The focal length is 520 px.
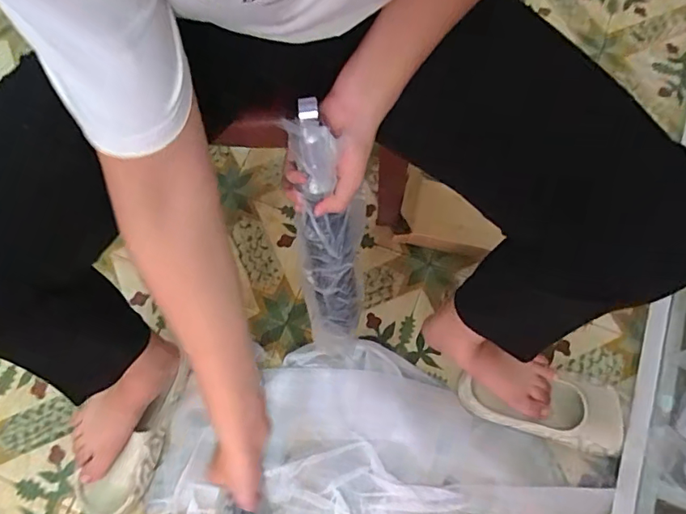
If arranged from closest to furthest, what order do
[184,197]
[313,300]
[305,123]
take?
[184,197], [305,123], [313,300]

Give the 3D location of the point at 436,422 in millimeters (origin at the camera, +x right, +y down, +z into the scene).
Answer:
(145, 260, 828)

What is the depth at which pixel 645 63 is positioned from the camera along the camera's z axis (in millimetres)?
1150

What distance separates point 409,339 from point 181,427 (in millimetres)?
402

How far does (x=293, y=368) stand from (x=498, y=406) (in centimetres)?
32.7

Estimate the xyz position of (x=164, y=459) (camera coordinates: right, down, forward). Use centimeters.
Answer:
(-27.8, 31.5, 78.3)

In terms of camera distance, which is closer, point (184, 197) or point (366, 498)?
point (184, 197)

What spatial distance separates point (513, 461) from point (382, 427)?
198 mm

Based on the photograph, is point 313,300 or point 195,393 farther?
point 195,393

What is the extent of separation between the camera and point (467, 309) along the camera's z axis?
2.209 feet

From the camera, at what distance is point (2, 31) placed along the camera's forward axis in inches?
40.46

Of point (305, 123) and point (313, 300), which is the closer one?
point (305, 123)

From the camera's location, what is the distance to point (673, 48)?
1146 mm

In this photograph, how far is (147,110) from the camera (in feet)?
1.057

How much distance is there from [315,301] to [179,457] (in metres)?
0.368

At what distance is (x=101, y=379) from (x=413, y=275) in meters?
0.545

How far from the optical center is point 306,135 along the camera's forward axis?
0.474m

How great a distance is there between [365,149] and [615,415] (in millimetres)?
610

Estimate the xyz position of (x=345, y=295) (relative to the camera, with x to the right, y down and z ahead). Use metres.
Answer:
(0.002, 0.046, 0.619)

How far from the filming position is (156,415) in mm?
773

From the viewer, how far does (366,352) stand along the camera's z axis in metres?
0.868

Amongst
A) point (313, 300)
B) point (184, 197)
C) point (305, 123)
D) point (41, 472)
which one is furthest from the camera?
point (41, 472)

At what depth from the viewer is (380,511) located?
78.8 centimetres
